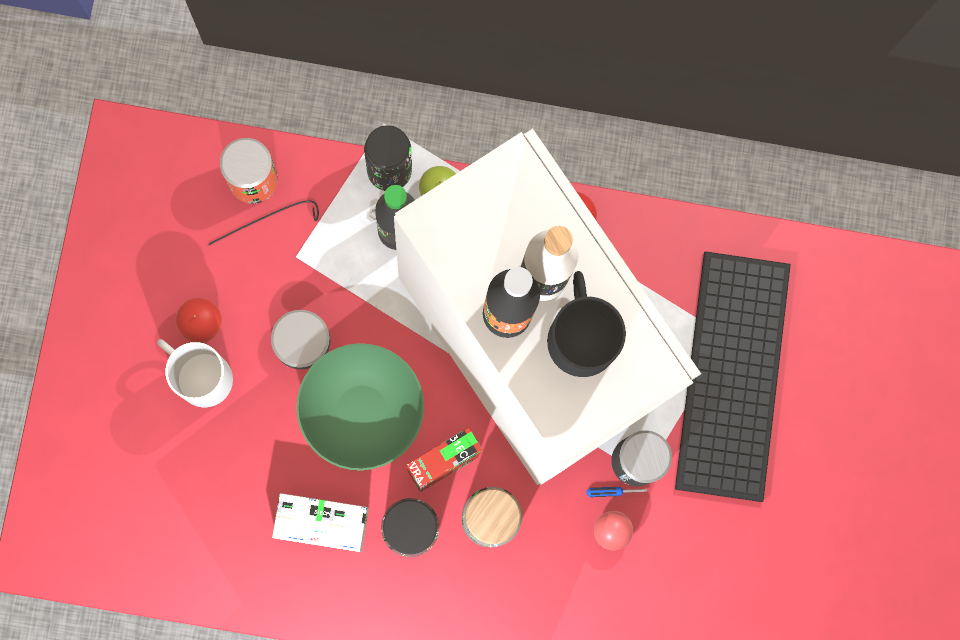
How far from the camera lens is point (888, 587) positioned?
2374 mm

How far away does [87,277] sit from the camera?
2399 millimetres

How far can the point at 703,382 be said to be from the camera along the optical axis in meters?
2.395

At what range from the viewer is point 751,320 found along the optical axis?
240.8 centimetres

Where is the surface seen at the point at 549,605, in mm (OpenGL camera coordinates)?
(101, -414, -2352)

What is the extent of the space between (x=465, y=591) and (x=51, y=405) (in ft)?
2.171

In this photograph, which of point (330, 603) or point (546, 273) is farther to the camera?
point (330, 603)

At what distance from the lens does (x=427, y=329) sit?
7.888 feet

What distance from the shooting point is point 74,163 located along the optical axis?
3244 millimetres

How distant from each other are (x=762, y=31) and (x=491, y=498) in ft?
3.129

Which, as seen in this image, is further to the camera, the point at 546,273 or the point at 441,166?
the point at 441,166

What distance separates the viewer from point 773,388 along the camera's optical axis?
2397mm

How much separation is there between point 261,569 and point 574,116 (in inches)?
52.24

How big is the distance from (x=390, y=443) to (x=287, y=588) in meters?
0.256

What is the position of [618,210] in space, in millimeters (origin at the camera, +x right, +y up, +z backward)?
(209, 165, -2443)

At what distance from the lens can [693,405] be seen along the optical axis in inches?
93.95

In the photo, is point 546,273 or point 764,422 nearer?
point 546,273
